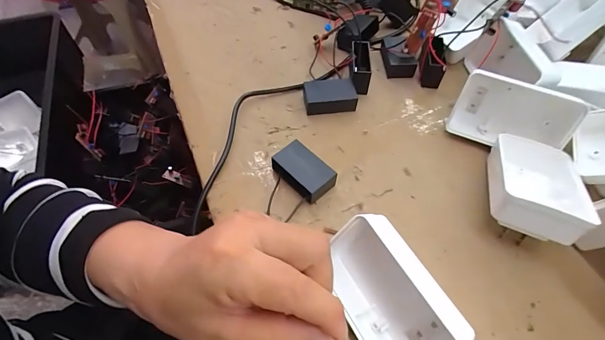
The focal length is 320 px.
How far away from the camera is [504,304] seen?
21.7 centimetres

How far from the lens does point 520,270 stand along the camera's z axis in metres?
0.230

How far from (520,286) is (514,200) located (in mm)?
66

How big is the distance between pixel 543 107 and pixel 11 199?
1.417ft

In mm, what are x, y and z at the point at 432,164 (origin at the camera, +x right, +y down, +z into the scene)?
(114, -5, 281)

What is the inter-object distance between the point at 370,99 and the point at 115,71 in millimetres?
1475

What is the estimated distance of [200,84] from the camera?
331 mm

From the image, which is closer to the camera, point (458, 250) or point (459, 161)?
point (458, 250)

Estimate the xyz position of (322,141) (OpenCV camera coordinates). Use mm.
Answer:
(18, -26, 294)

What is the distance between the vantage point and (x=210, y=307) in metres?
0.151

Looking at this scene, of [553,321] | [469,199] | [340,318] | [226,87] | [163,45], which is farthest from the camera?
[163,45]

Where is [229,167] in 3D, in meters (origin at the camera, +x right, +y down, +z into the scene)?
(-0.063, -0.003, 0.273)

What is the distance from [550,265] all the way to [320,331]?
185mm

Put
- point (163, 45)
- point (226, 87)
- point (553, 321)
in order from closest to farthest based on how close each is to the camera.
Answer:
1. point (553, 321)
2. point (226, 87)
3. point (163, 45)

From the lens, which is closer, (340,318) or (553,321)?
(340,318)

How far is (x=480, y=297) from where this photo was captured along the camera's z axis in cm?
22.0

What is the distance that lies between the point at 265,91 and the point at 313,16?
0.153m

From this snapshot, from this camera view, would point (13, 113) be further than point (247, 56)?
Yes

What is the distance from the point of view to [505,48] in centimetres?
32.5

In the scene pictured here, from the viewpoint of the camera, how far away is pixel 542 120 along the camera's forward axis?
10.77 inches

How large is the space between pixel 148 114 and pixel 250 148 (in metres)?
0.344

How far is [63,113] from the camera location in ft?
1.672

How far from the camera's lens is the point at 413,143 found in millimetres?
291
